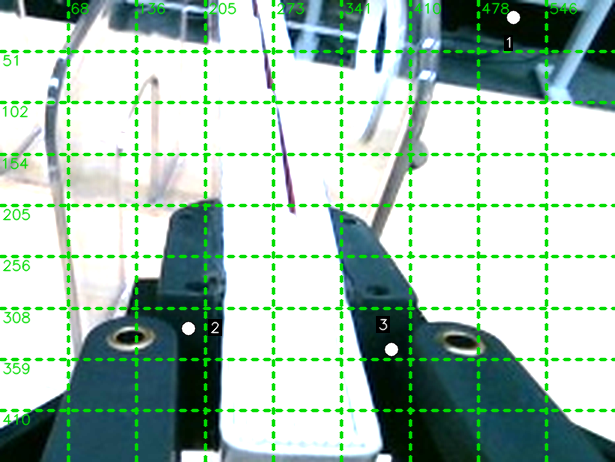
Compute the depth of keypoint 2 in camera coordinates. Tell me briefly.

Close to 7.8 cm.

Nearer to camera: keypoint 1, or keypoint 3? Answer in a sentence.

I'd say keypoint 3.

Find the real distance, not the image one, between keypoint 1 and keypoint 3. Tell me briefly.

Close to 210.8 cm.

